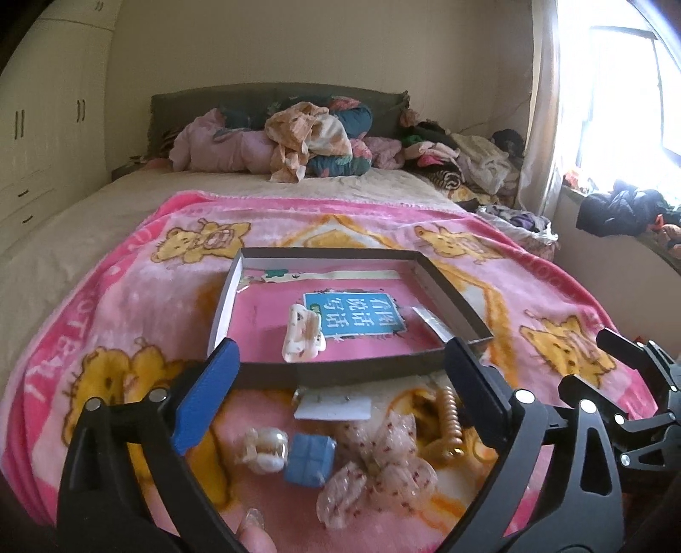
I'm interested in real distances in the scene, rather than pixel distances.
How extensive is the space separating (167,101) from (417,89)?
213.8 cm

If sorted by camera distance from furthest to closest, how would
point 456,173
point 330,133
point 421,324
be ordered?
point 456,173
point 330,133
point 421,324

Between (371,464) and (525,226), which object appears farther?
(525,226)

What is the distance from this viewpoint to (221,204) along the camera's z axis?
652 millimetres

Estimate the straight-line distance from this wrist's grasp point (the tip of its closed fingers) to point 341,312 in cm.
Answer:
19.9

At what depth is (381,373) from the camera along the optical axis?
0.235 metres

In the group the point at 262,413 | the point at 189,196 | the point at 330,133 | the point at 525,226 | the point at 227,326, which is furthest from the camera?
the point at 525,226

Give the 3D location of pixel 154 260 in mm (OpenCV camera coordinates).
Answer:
(-342, -20, 396)

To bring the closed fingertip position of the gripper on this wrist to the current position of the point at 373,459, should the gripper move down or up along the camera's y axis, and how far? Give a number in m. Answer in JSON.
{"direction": "down", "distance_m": 0.102}

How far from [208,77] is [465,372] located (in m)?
2.511

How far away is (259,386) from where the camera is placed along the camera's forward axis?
0.217m

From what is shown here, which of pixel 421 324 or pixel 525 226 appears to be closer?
pixel 421 324

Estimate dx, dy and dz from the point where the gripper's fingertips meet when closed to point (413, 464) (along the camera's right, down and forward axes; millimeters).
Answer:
(51, 99, 9)

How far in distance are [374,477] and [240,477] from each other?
0.333 feet

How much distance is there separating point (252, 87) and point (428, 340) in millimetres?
2164

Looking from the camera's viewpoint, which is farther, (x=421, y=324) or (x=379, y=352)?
(x=421, y=324)

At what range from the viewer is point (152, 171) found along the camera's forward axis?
1262mm

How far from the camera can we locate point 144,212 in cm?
65.4

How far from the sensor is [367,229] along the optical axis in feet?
1.990

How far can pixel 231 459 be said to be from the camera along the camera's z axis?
155mm

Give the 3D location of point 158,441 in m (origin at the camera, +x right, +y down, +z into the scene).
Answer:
(-0.048, 0.045, 0.046)

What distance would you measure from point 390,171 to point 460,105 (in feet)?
4.344

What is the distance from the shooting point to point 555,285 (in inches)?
17.26

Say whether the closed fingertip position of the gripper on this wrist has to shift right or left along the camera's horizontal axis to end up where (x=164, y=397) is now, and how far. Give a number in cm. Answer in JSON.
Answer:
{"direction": "left", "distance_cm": 5.5}

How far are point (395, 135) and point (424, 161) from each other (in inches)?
18.07

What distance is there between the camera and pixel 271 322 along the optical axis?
0.993ft

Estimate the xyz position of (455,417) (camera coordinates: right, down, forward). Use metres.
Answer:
(0.103, 0.130, 0.190)
